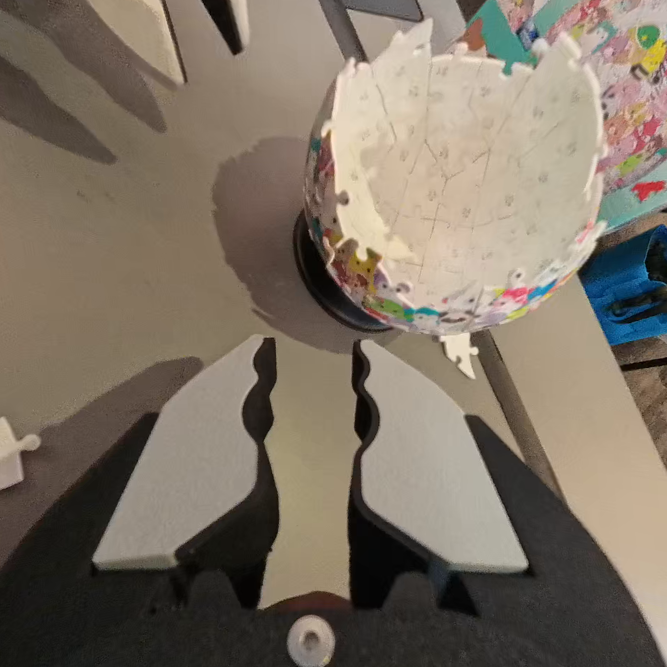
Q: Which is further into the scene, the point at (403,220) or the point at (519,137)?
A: The point at (403,220)
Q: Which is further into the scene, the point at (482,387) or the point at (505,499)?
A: The point at (482,387)
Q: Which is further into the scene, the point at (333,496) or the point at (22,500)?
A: The point at (333,496)
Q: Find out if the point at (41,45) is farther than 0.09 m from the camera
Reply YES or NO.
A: YES
